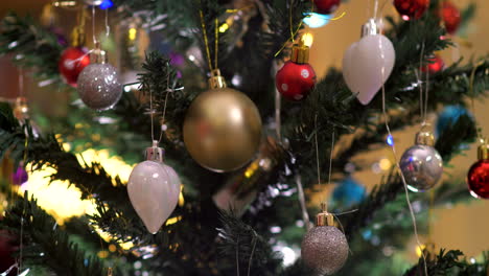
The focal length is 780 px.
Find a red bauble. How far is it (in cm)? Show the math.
Pixel: (295, 79)
Endpoints: (277, 89), (313, 70)
Apparent size = sqrt((313 - 277)^2 + (89 - 70)^2) = 41 px
Actual size: about 2.7 cm
Depth = focal length * actual size / apparent size = 780 * 2.7 / 41 = 51.4 cm
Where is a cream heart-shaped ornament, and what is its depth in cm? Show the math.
Pixel: (154, 189)
Endpoints: (154, 142), (154, 233)
Apparent size = 233 - 142 = 91 px
Actual size: about 5.7 cm
Depth = focal length * actual size / apparent size = 780 * 5.7 / 91 = 48.9 cm
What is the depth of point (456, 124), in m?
0.605
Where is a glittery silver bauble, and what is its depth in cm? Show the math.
Pixel: (421, 167)
Endpoints: (421, 144), (421, 190)
Apparent size = 190 - 144 = 46 px
Actual size: about 3.3 cm
Depth = focal length * actual size / apparent size = 780 * 3.3 / 46 = 56.0 cm
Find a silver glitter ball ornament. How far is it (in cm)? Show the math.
Pixel: (99, 86)
Endpoints: (92, 64), (107, 109)
Apparent size = sqrt((107 - 92)^2 + (109 - 64)^2) = 47 px
Actual size: about 3.2 cm
Depth = focal length * actual size / apparent size = 780 * 3.2 / 47 = 53.1 cm
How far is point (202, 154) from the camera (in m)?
0.501
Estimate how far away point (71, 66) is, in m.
0.594
